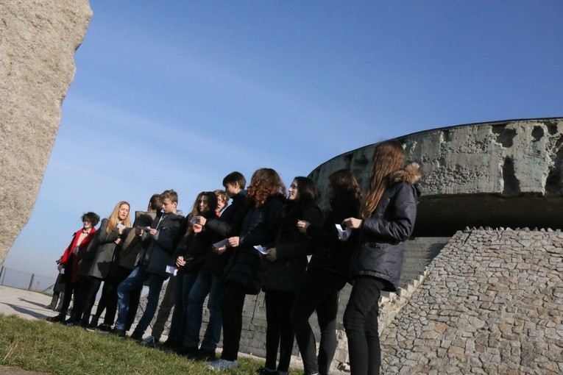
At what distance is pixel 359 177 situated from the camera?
56.0 feet

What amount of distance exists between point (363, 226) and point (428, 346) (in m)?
5.77

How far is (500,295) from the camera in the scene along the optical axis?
9.82 meters

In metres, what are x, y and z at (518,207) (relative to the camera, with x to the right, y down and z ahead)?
(6.01, 0.51, 14.37)

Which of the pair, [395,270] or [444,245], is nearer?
[395,270]

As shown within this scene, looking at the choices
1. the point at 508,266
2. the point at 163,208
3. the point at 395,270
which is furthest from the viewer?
the point at 508,266

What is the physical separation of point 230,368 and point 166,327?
25.4 feet

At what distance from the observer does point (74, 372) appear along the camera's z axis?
10.5 ft

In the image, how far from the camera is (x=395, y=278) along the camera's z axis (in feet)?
12.3

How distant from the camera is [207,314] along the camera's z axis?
472 inches

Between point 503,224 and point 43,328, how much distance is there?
524 inches

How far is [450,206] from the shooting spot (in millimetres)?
15391

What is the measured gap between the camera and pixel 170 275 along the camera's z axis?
272 inches

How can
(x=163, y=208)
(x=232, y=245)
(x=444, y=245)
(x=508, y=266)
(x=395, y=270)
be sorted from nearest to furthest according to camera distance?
(x=395, y=270), (x=232, y=245), (x=163, y=208), (x=508, y=266), (x=444, y=245)

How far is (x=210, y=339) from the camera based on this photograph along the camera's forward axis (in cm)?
553

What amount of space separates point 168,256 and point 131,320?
102 centimetres

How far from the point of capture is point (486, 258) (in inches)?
449

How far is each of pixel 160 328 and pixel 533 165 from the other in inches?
407

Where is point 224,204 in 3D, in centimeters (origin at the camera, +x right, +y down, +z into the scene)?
(-68, 21, 675)

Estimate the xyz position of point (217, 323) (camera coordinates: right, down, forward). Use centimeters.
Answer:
(-64, 136, 567)

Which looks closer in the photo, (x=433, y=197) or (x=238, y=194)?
(x=238, y=194)

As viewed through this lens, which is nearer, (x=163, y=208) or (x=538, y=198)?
(x=163, y=208)

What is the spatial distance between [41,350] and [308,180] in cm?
269
